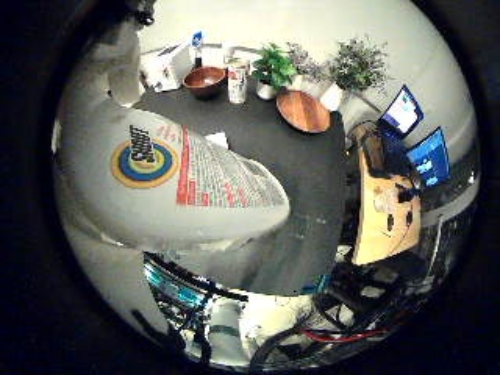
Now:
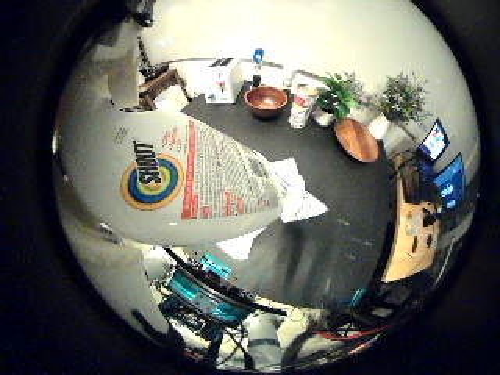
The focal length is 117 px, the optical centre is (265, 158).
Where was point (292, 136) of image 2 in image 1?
[233, 112]
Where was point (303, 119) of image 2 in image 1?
[240, 93]
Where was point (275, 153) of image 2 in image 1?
[209, 130]
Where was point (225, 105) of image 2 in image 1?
[171, 91]
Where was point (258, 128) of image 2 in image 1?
[200, 109]
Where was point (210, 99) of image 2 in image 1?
[157, 87]
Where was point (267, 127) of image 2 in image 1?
[208, 106]
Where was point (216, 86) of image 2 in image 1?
[160, 74]
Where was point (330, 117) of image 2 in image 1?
[271, 90]
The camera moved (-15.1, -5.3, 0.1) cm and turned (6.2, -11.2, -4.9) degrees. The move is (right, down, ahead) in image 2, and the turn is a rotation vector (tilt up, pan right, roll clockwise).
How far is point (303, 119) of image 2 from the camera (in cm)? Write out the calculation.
Match in image 1: (240, 93)
Lens distortion: too large to triangulate
Depth ≈ 45.3 cm
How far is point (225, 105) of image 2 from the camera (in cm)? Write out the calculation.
Match in image 1: (171, 91)
Lens distortion: too large to triangulate
Depth ≈ 55.8 cm
